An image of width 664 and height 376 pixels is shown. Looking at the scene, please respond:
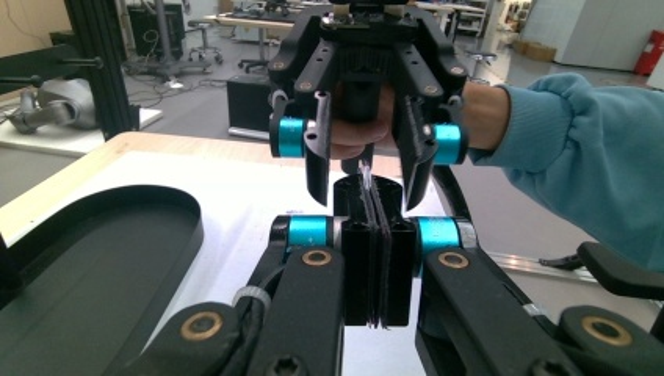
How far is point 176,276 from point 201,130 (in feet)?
6.83

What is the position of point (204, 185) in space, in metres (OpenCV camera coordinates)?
(-0.185, -0.003, 0.490)

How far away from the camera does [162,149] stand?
0.61m

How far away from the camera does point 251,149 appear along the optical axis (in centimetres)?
63.4

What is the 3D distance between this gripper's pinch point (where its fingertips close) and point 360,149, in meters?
0.12

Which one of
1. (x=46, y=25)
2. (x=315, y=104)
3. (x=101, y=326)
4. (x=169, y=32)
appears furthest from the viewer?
(x=169, y=32)

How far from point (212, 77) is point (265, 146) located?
9.697 ft

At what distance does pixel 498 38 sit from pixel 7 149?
512.0cm

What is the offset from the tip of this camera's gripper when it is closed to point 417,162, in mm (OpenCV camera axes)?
(26, -18, 28)

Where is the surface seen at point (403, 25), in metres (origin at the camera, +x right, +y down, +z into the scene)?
(0.040, -0.091, 0.190)

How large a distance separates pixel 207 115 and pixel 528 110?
2486 millimetres

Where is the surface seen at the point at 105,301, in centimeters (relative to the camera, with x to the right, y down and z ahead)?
(-20.9, 10.5, 31.0)

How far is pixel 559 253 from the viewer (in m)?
1.52

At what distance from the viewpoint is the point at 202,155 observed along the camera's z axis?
56.8cm

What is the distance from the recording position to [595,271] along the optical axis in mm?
414

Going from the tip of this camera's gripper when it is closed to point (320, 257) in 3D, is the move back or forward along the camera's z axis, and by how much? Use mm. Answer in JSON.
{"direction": "back", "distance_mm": 44}

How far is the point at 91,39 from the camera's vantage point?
132.1cm

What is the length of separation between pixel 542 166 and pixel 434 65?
15.4 centimetres

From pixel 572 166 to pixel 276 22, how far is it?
1.82m

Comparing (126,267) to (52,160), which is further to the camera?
(52,160)

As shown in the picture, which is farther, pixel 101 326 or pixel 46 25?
pixel 46 25

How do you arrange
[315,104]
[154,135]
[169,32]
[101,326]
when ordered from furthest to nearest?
[169,32], [154,135], [101,326], [315,104]

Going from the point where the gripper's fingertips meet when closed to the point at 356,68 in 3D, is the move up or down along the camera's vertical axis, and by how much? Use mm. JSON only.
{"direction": "up", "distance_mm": 76}

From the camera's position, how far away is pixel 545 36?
13.469ft

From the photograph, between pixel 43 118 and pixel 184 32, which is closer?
pixel 43 118

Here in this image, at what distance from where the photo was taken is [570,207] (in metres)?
0.27

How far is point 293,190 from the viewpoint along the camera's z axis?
19.78 inches
